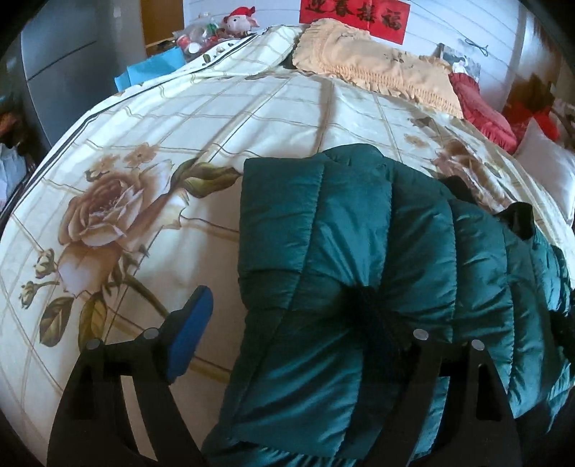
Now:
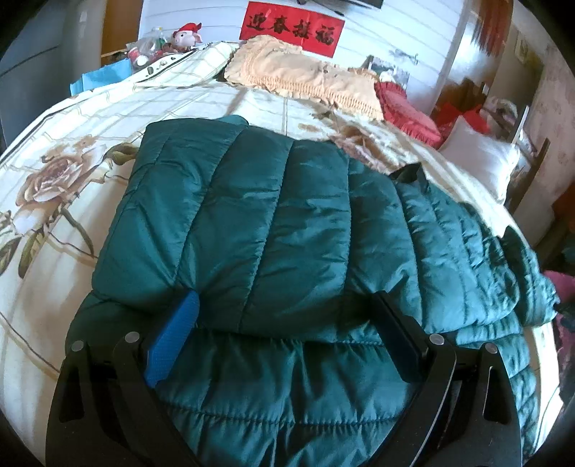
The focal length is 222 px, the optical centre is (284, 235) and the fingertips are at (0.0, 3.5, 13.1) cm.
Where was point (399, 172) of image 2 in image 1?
[511, 214]
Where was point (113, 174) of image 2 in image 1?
[192, 215]
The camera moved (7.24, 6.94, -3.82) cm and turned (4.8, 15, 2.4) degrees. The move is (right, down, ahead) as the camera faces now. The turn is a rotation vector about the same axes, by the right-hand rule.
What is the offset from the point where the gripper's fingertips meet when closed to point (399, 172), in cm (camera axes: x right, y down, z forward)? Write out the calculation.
Same point in image 1: (511, 214)
Lens distortion: significant, but it mostly cancels in the depth
With the camera's turn undone = (511, 214) rotated by (-4.8, -15, -2.4) degrees = (414, 228)
Shift in y = 228 - 172 = 56 px
Pixels from centre = 228 - 235 = -7 px
Depth = (focal length · move down - pixels from centre · move ahead) / shift = (222 · 6.94 - (-7) · (-3.82)) / 56 = (1540.68 - 26.74) / 56 = 1513.94 / 56 = 27.0 cm
Right of the camera ≈ 16.0 cm
Down from the camera ≈ -8.8 cm
From the fingertips = (right, down, depth) - fingertips = (16.0, -8.8, 27.0) - (0.0, 3.5, 13.1) = (16.0, -12.3, 13.9) cm
Is that point where the fingertips would close? no
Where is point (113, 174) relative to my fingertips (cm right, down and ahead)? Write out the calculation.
Same point in image 1: (192, 215)
Lens distortion: too large to triangulate
Estimated depth ≈ 18.6 cm
Right of the camera ≈ -19.1 cm
Down from the camera ≈ -6.8 cm
From the fingertips = (right, down, depth) - fingertips = (-19.1, -6.8, 18.6) - (0.0, 3.5, 13.1) = (-19.1, -10.3, 5.5) cm
Is that point where the fingertips would close? no
